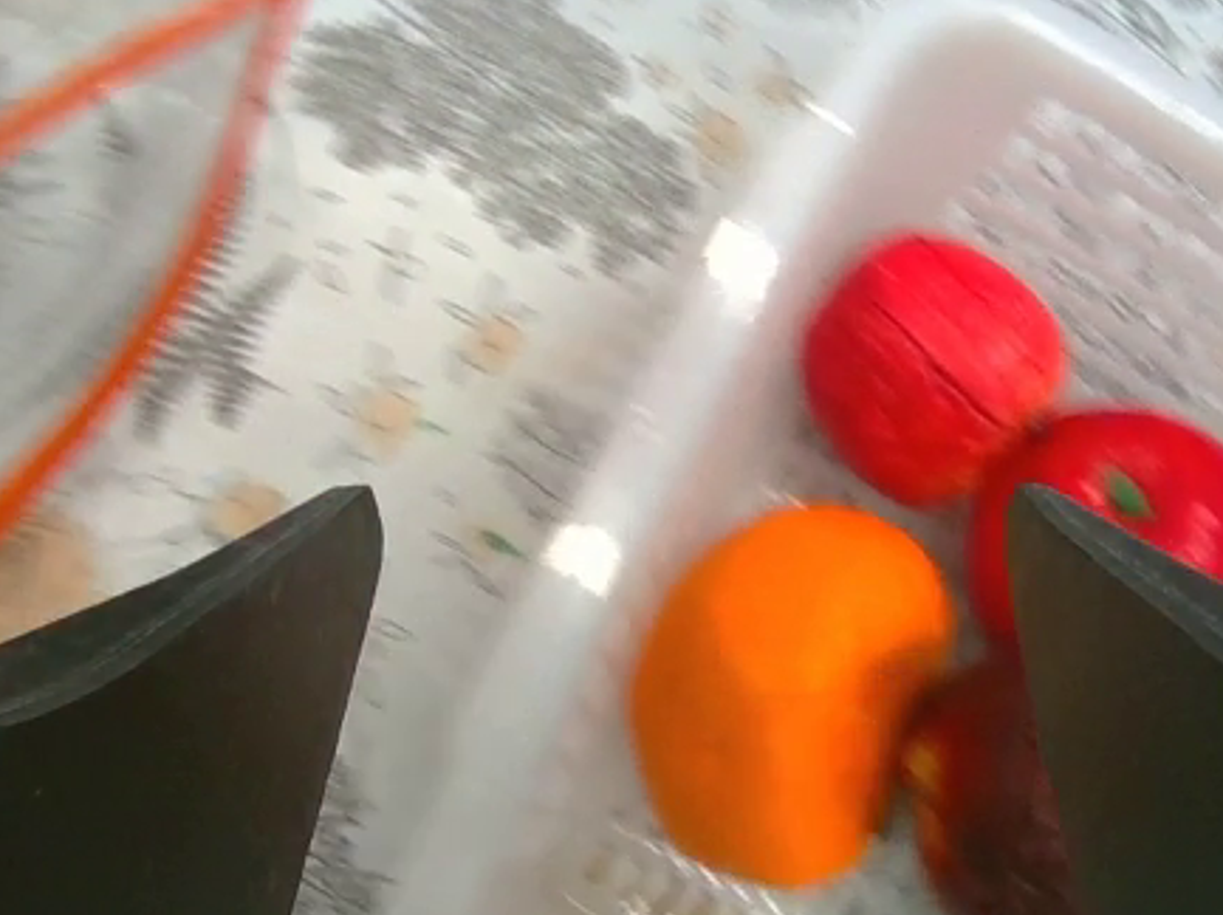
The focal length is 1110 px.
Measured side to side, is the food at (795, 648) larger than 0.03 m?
yes

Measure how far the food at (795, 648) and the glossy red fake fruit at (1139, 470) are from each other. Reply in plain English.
Estimated: 0.093 m.

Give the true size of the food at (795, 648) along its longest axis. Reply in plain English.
Best guess, 0.085 m.

